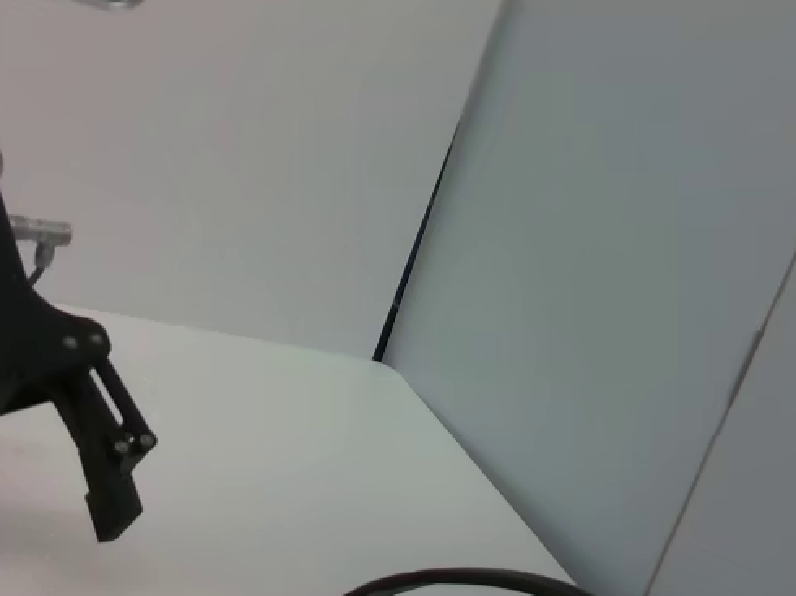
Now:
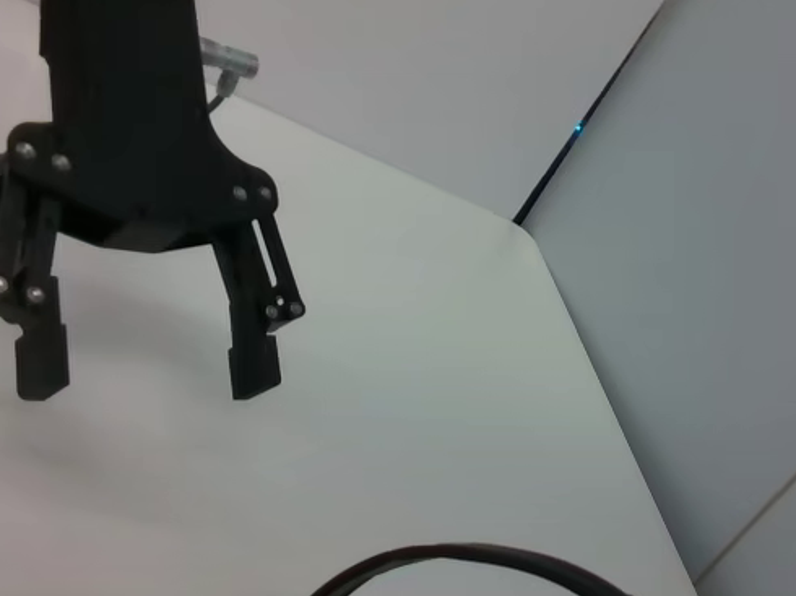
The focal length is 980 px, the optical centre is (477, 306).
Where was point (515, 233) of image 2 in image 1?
[376, 368]
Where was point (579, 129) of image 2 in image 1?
[411, 260]
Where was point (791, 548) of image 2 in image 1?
[697, 577]
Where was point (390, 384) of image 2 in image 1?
[280, 527]
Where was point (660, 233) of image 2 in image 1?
[506, 328]
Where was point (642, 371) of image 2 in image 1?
[524, 459]
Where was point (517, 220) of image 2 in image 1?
[376, 357]
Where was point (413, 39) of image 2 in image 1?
[233, 211]
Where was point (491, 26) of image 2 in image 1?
[304, 183]
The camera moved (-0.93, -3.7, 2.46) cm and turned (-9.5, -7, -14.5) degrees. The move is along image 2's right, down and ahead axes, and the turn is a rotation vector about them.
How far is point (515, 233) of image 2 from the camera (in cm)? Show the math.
Same point in image 1: (376, 368)
Lens distortion: small
With the camera's turn undone = (376, 368) rotated by (9.5, 7, 14.5) degrees = (503, 195)
Disparity in y = 195 - 233 = -38 px
Pixels from centre = 195 - 306 = -111 px
Depth = (focal length * move down - pixels from centre * move ahead) / disparity = (980 * (-3.7) - (-111) * 2.46) / (-38) = (-3626 - (-273.06)) / (-38) = -3352.94 / (-38) = 88.2 cm
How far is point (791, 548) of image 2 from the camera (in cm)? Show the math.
Same point in image 1: (697, 577)
Lens distortion: small
With the camera's turn undone = (697, 577) rotated by (9.5, 7, 14.5) degrees = (760, 476)
Disparity in y = 476 - 548 = -72 px
Pixels from centre = 476 - 306 = 170 px
Depth = (focal length * move down - pixels from centre * move ahead) / disparity = (980 * (-3.7) - 170 * 2.46) / (-72) = (-3626 - 418.2) / (-72) = -4044.2 / (-72) = 56.2 cm
